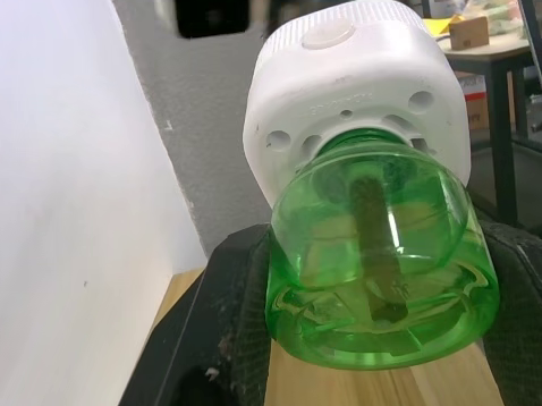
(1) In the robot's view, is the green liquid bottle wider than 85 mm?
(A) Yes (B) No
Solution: B
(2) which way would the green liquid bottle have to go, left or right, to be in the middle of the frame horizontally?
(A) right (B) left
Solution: B
